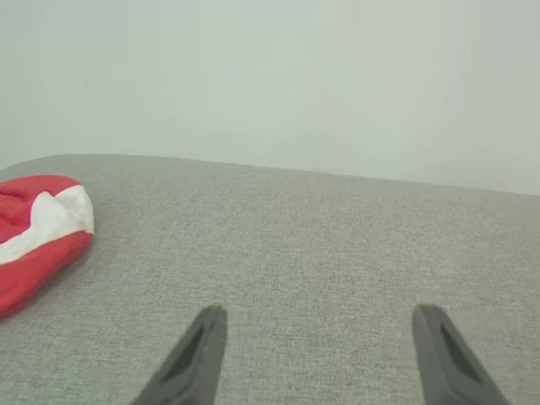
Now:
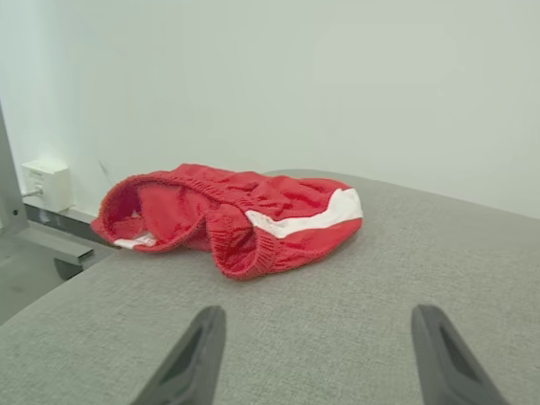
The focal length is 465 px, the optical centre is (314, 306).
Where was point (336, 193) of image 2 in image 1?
[38, 201]
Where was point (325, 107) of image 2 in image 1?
[83, 71]
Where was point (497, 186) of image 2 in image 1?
[308, 141]
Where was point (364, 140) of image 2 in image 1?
[143, 106]
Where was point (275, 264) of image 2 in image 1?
out of view
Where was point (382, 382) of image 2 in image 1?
out of view
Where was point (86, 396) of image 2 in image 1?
out of view
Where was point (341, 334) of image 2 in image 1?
out of view
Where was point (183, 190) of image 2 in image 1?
out of view
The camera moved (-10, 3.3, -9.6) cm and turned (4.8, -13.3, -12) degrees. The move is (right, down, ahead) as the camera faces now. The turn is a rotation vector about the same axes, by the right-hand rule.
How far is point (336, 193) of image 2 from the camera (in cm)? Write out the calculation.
In image 1: (38, 201)
Lens distortion: small
Corrected for the turn = (38, 201) rotated by (-4.8, 13.3, 12) degrees = (191, 211)
Shift in x = 191 - 336 = -145 px
Pixels from centre = 191 - 314 = -123 px
Depth = (focal length * move right - pixels from centre * move ahead) / shift = (465 * (-10) - (-123) * (-9.6)) / (-145) = (-4650 - 1180.8) / (-145) = -5830.8 / (-145) = 40.2 cm
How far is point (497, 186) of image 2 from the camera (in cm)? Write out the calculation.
In image 1: (308, 141)
Lens distortion: small
Corrected for the turn = (308, 141) rotated by (-4.8, 13.3, 12) degrees = (447, 193)
Shift in x = 447 - 497 = -50 px
Pixels from centre = 447 - 314 = 133 px
Depth = (focal length * move right - pixels from centre * move ahead) / shift = (465 * (-10) - 133 * (-9.6)) / (-50) = (-4650 - (-1276.8)) / (-50) = -3373.2 / (-50) = 67.5 cm
